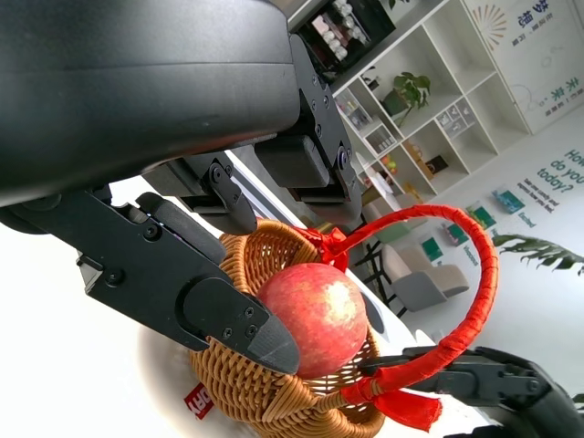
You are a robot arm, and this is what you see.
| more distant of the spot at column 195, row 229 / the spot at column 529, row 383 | The spot at column 529, row 383 |
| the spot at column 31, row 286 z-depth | 22 cm |
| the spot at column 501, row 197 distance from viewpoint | 341 cm |
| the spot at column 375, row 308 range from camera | 69 cm |
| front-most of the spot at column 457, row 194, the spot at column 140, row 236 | The spot at column 140, row 236 |
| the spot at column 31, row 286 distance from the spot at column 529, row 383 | 31 cm |
